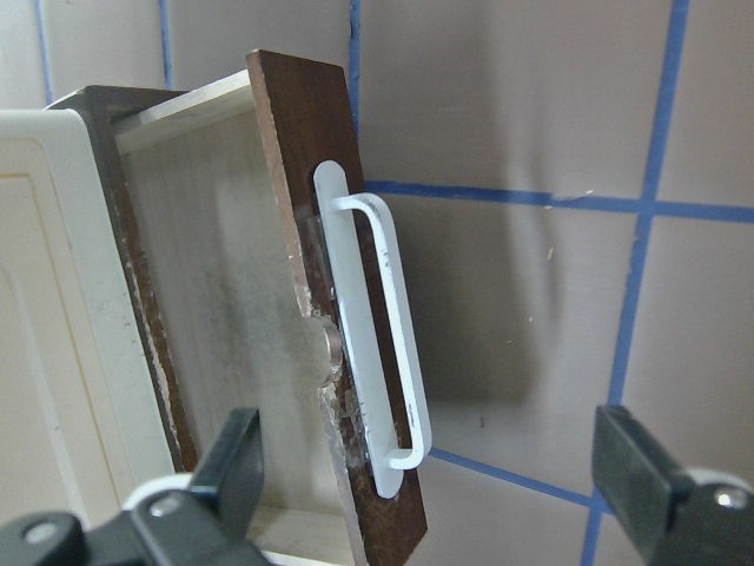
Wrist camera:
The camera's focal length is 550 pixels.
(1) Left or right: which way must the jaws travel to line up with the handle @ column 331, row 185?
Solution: Left
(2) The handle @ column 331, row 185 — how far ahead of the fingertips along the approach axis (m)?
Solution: 0.164 m
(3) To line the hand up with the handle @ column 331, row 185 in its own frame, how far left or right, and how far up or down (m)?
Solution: Left 0.046 m and up 0.059 m
